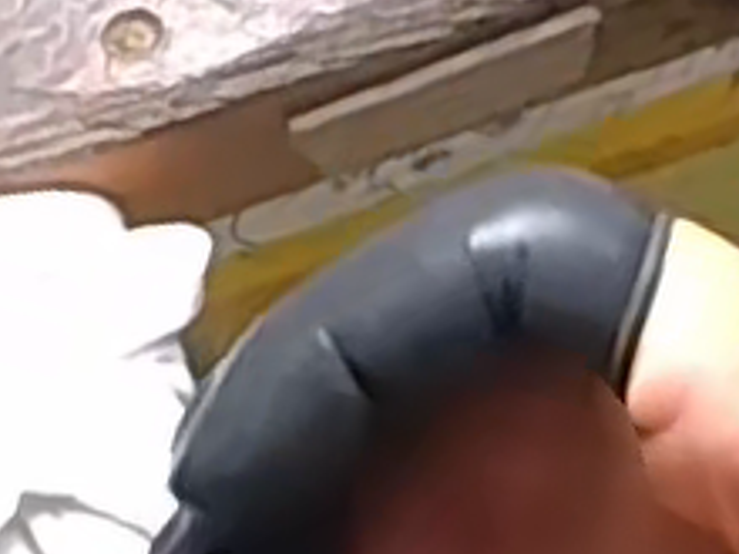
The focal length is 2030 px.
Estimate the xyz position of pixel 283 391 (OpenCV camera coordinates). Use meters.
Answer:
(-0.009, 0.012, 0.210)

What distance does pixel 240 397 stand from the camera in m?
0.213

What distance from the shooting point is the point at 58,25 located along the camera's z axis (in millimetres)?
257

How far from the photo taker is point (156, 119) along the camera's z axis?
255 mm

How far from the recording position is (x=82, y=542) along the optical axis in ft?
0.813

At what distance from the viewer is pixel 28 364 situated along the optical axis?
246 mm

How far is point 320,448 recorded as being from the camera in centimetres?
21.5

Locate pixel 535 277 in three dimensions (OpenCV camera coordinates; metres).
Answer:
(0.017, 0.000, 0.205)

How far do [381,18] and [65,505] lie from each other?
7.4 cm

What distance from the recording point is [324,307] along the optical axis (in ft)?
0.691

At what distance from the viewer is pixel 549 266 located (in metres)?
0.205

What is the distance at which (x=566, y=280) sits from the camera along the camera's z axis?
0.205 meters

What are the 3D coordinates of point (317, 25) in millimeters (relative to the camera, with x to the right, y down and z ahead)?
(-7, -32, 259)
